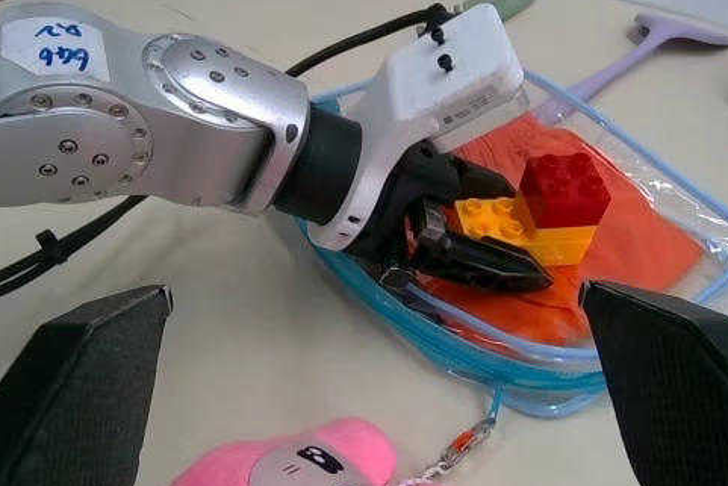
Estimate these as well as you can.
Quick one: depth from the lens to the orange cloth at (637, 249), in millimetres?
Depth: 337 millimetres.
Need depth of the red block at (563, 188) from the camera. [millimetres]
It's about 295 millimetres away.
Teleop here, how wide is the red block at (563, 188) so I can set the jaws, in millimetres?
About 41 millimetres, judging by the image.
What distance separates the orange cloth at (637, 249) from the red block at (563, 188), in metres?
Close to 0.077 metres.
